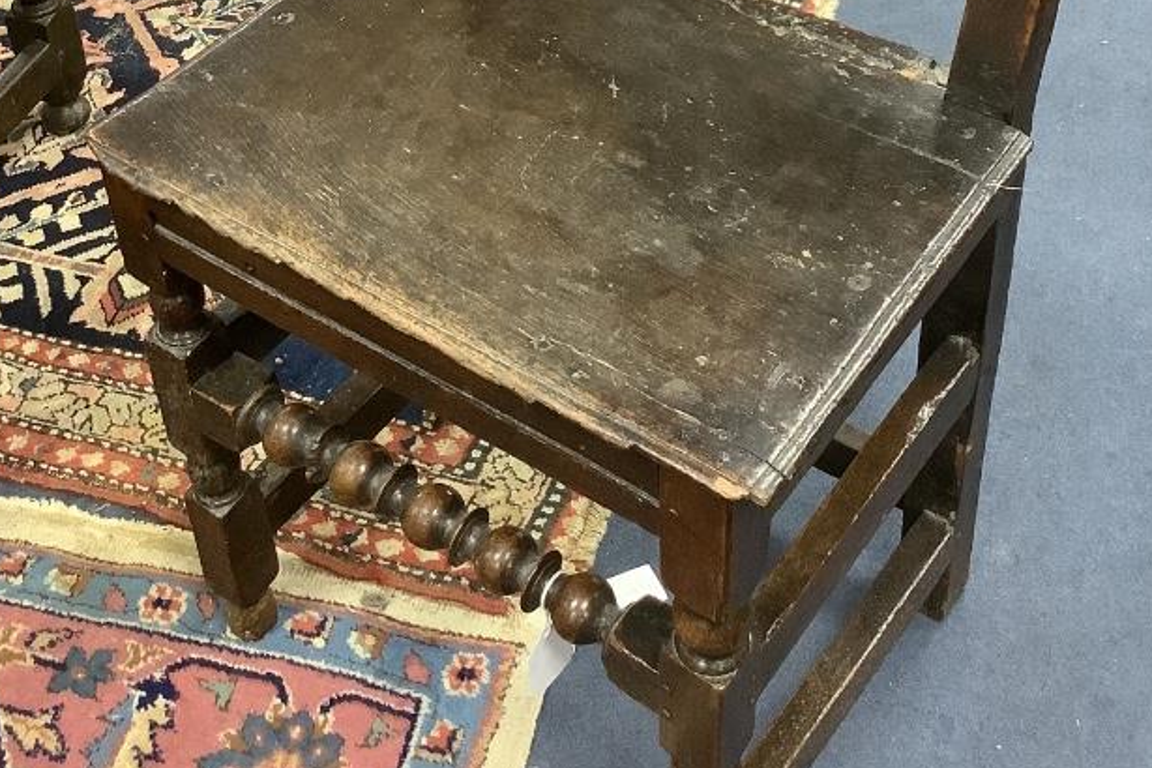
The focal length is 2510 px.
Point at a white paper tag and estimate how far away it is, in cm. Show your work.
Position in the image: (562, 650)
Edge pixels: (525, 679), (654, 572)
Apparent size = sqrt((654 - 525)**2 + (679 - 572)**2) = 168 px
Actual size ~ 10.6 cm
Depth = focal length * actual size / apparent size = 2510 * 10.6 / 168 = 158.4 cm
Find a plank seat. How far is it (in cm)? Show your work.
Position in the image: (581, 180)
Edge pixels: (158, 88), (948, 257)
Apparent size = sqrt((948 - 158)**2 + (257 - 88)**2) = 808 px
Actual size ~ 44.4 cm
Depth = focal length * actual size / apparent size = 2510 * 44.4 / 808 = 137.9 cm
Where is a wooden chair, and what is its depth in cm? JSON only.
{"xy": [649, 98], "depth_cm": 142.6}
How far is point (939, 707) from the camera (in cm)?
158.7
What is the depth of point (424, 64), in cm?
144.7
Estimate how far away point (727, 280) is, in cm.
131.9
